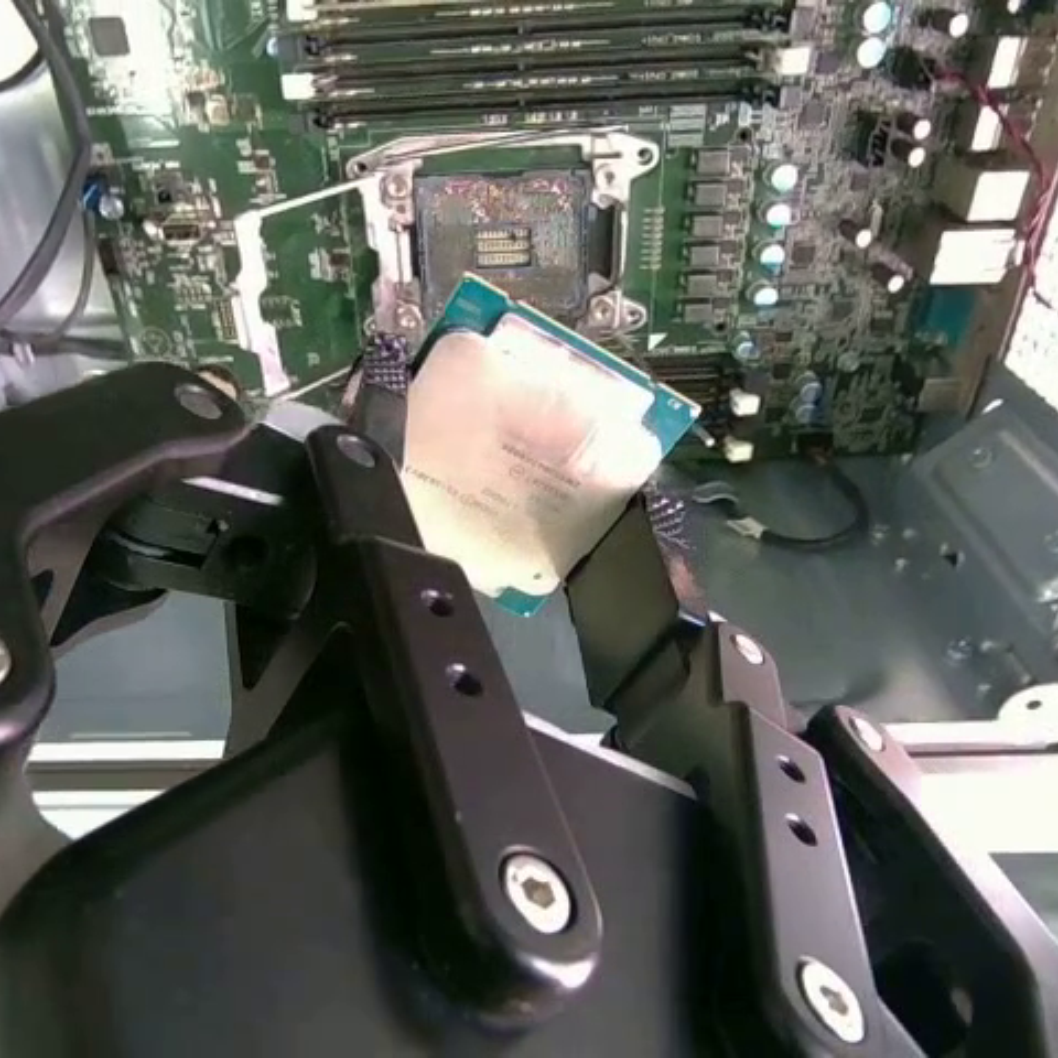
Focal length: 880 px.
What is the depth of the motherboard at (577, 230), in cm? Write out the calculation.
Actual span ≈ 30.2 cm
Opposite edges: (100, 230), (1019, 230)
Span in the image = 1019 - 100 = 919 px
Depth = focal length · actual span / span in the image = 880 · 30.2 / 919 = 28.9 cm
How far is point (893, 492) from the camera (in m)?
0.310
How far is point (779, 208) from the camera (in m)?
0.288
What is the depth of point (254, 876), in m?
0.061
